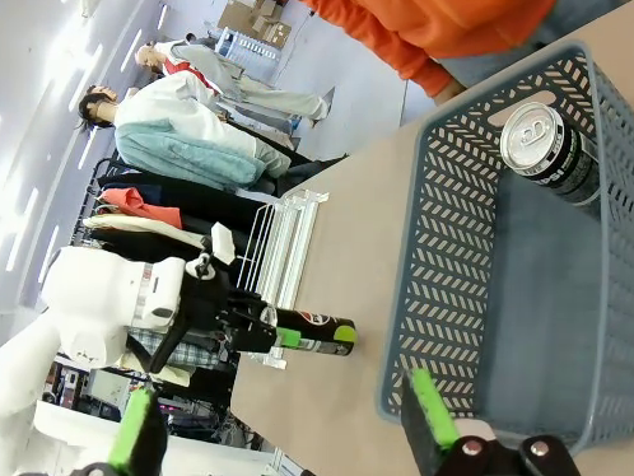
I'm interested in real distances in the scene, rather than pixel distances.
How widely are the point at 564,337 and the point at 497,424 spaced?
0.372 ft

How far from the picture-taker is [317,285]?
953mm

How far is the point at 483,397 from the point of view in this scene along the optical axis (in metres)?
0.454

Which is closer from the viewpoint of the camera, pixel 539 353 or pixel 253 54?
pixel 539 353

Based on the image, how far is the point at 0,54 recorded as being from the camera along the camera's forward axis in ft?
8.396

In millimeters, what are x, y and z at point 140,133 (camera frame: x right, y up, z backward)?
(-686, 411, -1679)

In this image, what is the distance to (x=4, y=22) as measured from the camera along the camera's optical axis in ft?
8.010

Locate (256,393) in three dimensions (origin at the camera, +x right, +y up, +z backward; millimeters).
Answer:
(-145, -382, -1078)

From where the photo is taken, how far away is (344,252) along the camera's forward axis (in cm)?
88.4

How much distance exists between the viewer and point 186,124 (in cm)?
170.2

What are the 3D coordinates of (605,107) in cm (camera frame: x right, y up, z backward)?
(21.8, 9.6, -29.0)

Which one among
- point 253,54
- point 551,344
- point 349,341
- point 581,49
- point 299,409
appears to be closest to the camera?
point 581,49

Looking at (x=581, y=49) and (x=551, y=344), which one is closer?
(x=581, y=49)

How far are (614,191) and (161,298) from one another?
0.495 meters

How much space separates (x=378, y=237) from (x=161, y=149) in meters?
1.230

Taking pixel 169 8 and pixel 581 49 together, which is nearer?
pixel 581 49

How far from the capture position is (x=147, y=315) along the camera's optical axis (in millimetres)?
553

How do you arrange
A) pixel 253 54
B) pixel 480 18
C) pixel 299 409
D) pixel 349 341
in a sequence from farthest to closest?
1. pixel 253 54
2. pixel 299 409
3. pixel 349 341
4. pixel 480 18

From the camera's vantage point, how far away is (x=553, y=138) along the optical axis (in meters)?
0.335

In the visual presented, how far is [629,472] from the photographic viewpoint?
27.3 cm

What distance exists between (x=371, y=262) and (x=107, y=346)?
1.449ft

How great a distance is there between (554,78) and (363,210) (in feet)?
1.724

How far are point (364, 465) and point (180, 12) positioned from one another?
235.68 inches
